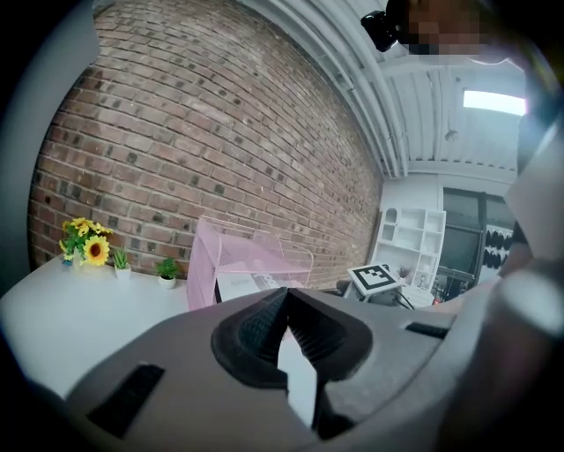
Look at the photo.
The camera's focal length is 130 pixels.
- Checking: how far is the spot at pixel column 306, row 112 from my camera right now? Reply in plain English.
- The camera is separated from the spot at pixel column 306, row 112 by 72.3 cm.
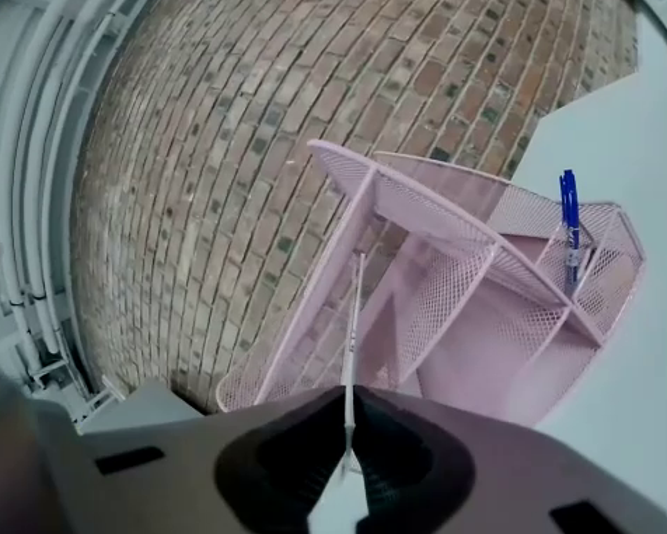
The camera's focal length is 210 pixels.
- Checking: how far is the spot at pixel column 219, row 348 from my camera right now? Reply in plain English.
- The camera is separated from the spot at pixel column 219, row 348 by 66.0 cm.
